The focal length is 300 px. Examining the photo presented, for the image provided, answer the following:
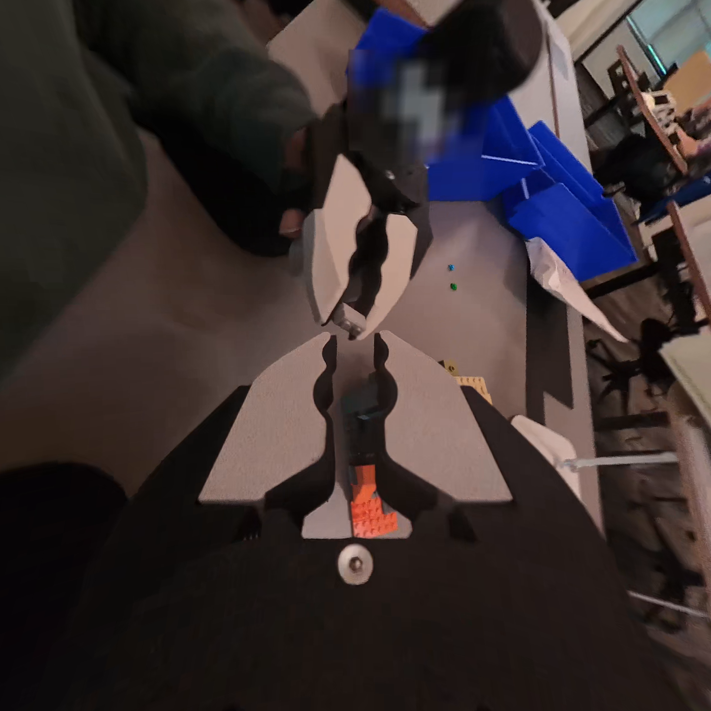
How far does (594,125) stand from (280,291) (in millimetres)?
5960

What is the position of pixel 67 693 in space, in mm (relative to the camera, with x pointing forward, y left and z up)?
(40, 38, -45)

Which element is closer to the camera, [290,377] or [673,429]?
[290,377]

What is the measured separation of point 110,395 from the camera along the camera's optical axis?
0.688 feet

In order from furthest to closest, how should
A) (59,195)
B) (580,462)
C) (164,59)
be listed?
(580,462), (164,59), (59,195)

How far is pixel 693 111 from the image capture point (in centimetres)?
252.1

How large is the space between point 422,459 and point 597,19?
8.07 meters

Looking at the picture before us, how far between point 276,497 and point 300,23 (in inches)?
26.21

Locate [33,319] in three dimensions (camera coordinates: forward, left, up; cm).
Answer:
(19.1, 20.5, 2.3)

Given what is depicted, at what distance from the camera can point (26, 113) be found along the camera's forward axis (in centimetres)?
15.1

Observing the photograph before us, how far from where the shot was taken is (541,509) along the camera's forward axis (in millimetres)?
61

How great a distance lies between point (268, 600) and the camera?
4.5 cm

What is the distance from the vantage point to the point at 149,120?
0.28m

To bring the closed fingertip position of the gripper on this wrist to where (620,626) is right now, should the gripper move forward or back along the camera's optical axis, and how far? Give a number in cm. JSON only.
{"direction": "back", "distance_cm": 9.8}

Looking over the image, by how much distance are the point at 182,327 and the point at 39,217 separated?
101mm

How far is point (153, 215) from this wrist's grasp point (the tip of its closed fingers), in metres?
0.24

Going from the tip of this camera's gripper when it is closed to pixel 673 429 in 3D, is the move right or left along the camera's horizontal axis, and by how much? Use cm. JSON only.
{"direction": "right", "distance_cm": 35.8}

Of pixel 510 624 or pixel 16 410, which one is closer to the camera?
pixel 510 624

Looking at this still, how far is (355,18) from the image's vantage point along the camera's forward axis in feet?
1.79

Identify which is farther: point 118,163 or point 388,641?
point 118,163

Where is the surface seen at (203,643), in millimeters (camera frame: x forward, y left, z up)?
(41, 21, -40)

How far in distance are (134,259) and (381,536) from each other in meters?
0.33

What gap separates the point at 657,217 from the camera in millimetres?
3095

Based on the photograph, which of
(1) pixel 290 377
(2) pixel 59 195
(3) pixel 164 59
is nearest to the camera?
(1) pixel 290 377

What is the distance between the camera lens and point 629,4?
4.29 meters

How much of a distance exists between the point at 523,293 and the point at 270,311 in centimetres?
49.0

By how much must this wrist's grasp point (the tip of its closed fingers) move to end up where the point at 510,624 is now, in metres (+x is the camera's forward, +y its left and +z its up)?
(-0.101, -0.022, -0.047)
